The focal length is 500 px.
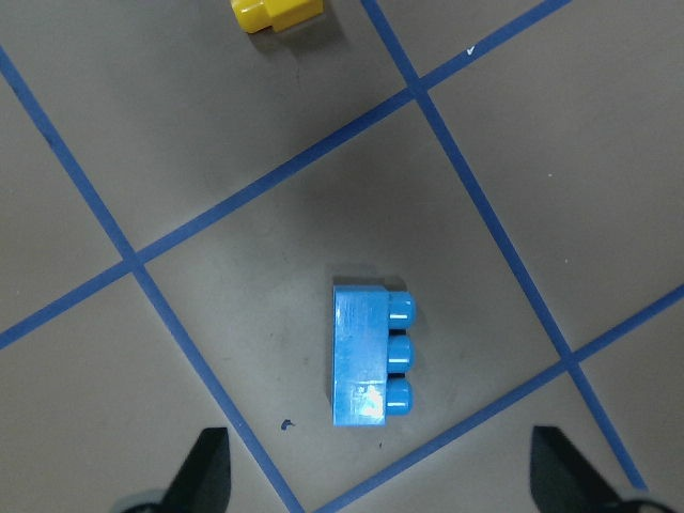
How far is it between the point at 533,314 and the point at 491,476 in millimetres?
132

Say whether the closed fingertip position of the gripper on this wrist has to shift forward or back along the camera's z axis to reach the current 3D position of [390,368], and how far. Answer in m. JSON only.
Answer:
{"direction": "forward", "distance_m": 0.189}

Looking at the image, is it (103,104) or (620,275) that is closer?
(103,104)

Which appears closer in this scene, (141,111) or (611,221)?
(141,111)

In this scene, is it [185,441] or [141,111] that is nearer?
[141,111]

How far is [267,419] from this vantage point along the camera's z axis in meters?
0.374

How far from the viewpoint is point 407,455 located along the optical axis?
38.4 centimetres

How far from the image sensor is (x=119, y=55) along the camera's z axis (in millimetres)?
343

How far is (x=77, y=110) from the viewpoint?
13.58 inches

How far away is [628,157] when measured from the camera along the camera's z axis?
373 mm

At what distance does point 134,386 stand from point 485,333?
26.6 cm

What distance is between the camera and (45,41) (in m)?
0.339

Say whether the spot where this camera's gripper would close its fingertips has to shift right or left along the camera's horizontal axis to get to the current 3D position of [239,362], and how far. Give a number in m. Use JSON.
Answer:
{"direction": "left", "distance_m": 0.090}

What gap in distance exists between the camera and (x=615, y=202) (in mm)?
375

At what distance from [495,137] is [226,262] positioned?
0.218m

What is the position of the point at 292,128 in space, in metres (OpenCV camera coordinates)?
(-0.038, -0.093, 0.355)

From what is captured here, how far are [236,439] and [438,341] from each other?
0.170 metres

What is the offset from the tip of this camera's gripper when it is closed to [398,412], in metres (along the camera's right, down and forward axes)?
(0.025, 0.052, 0.192)

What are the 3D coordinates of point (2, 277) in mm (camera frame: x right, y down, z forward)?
(-243, 13, 352)

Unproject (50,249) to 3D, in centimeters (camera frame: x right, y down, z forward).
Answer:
(-20.9, -0.6, 35.2)

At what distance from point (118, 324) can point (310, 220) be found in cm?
15.9

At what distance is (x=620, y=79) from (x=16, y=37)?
43.1 cm

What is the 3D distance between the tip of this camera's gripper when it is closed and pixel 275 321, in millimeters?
218

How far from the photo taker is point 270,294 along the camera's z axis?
36.6 cm

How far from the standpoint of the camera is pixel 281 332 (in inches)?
14.52
